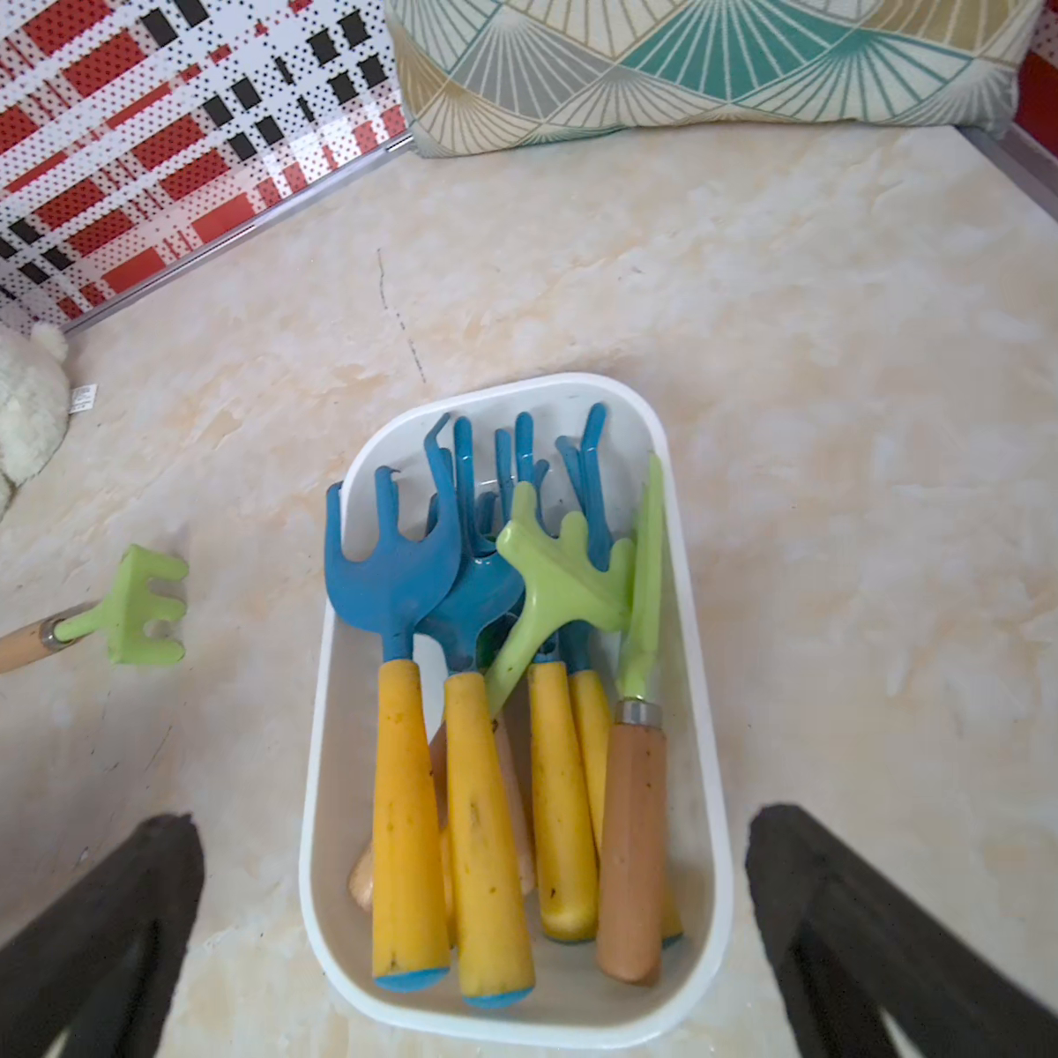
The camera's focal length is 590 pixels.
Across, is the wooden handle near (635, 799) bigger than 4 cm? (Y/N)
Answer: N
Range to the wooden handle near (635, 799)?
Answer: 22.2 cm
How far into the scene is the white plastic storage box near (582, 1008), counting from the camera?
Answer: 19.7 cm
